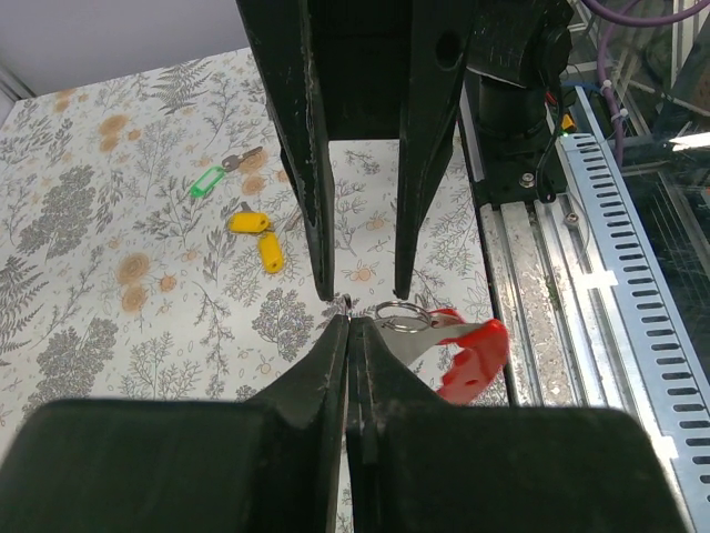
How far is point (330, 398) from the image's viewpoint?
0.258 feet

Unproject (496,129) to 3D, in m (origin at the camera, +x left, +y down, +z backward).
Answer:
(-0.137, -0.141, -0.424)

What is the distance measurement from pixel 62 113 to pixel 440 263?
0.654m

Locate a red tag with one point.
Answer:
[472,355]

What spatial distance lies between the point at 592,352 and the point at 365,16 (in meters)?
0.295

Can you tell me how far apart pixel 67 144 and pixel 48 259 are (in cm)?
21.3

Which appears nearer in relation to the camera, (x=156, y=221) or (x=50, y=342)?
(x=50, y=342)

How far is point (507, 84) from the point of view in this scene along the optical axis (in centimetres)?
37.8

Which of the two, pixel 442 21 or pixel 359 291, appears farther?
pixel 359 291

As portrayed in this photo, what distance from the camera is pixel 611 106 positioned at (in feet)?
1.419

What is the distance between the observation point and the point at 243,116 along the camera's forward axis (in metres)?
0.563

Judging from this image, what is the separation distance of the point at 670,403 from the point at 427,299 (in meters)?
0.189

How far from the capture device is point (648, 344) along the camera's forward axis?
0.318m

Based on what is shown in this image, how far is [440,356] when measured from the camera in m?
0.348

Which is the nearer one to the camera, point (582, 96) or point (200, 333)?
point (200, 333)

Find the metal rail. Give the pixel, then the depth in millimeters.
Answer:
[577, 278], 356 millimeters

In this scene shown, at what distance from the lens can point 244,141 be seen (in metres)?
0.536

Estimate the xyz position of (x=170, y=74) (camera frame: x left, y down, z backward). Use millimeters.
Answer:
(288, -303, -657)

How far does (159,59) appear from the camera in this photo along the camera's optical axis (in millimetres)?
711

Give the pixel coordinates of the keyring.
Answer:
(399, 314)

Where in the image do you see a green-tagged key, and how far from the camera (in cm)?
(205, 181), 51.5 cm
